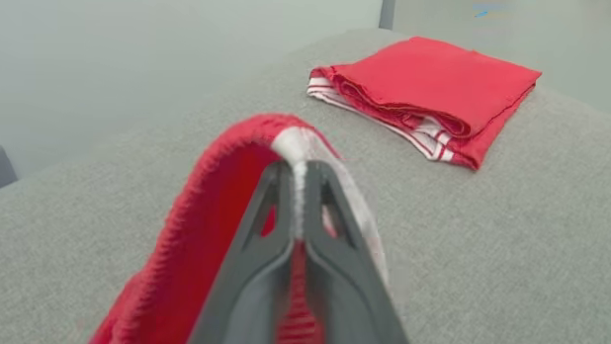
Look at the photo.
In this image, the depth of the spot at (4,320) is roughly 30.0 centimeters.
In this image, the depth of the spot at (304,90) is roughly 52.5 centimeters.
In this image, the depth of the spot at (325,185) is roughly 9.7 centimeters.
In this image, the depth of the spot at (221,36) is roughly 85.6 centimeters.
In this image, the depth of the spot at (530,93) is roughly 55.2 centimeters.
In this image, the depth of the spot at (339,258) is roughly 8.0 centimeters.
